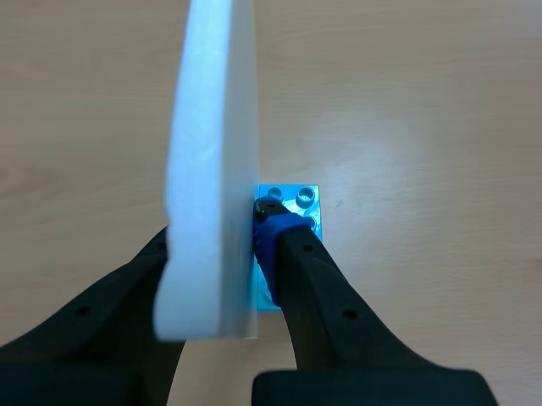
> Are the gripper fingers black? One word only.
Yes
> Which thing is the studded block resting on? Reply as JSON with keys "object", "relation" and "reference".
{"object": "light blue studded block", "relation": "on", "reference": "light wood-look surface"}
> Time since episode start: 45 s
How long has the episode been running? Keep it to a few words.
45 s
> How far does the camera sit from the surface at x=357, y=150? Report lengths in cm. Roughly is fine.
23
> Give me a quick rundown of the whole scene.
Black gripper fingers reach in from the bottom of the frame over a light wood-look surface. A long white object, close to the camera and blurry, runs down from the top edge, partly hiding a shiny light blue block with round studs. There's a dark blue band around the tip of the right finger.
